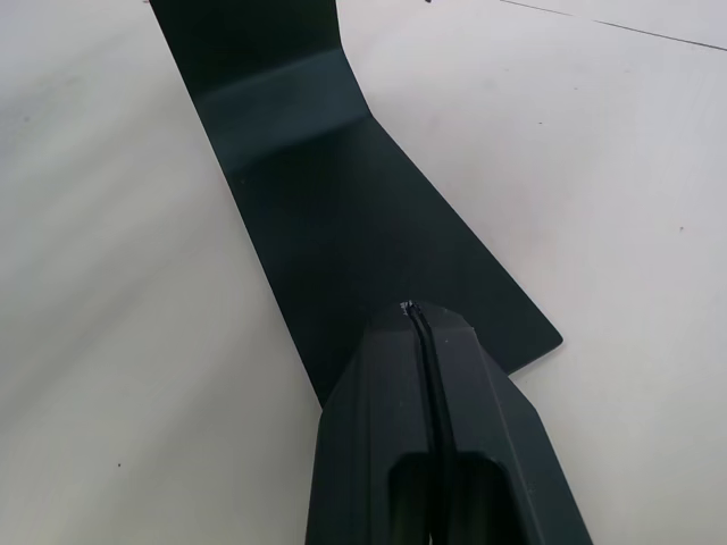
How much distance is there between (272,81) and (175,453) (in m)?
0.107

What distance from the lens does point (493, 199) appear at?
13.0 cm

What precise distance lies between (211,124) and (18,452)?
0.317ft

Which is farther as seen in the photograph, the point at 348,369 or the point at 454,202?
the point at 454,202

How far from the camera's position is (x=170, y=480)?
0.093 meters

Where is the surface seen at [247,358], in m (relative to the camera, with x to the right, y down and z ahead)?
(-0.028, 0.021, 0.108)

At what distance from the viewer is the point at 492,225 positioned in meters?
0.125

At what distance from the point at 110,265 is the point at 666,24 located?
0.701 ft

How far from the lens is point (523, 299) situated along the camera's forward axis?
0.106 metres

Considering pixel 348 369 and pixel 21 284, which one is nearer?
pixel 348 369

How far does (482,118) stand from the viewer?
0.149 m

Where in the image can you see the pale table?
(126, 308)

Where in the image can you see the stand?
(342,204)

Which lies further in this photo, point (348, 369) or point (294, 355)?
point (294, 355)

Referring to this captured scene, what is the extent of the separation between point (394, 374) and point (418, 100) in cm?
11.9

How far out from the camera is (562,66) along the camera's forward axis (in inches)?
6.29

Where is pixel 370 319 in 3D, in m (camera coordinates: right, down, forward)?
(0.002, 0.010, 0.092)

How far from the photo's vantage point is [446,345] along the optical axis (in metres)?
0.073

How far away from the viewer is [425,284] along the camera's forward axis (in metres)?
0.108
